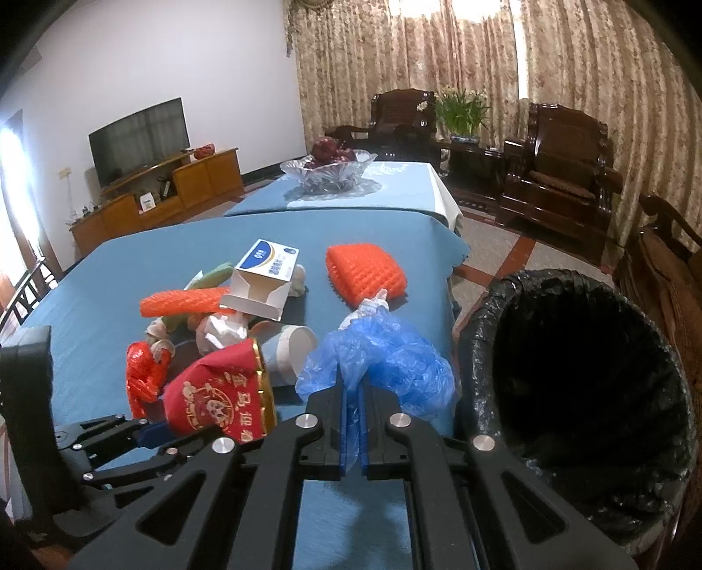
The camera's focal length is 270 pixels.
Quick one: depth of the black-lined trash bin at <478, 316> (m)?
0.222 m, roughly.
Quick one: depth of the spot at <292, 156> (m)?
3.616 m, roughly.
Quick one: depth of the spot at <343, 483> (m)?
0.158 m, roughly.
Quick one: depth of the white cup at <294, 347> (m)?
0.213 m, roughly.
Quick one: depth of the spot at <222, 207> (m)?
2.571 m, roughly.
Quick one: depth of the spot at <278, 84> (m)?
2.831 m, roughly.
